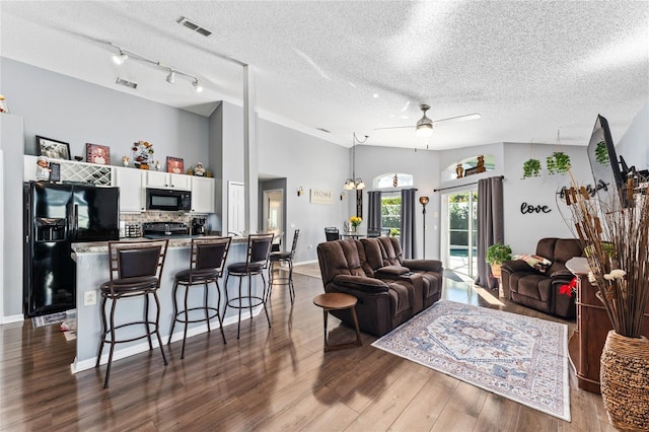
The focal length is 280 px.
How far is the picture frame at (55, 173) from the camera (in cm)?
403.9
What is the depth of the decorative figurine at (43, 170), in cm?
390.6
